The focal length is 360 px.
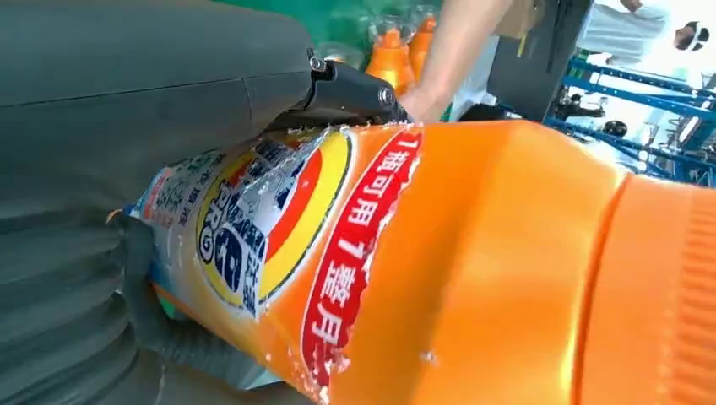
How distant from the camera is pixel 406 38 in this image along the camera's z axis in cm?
47.4

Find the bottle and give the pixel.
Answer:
[473,254]
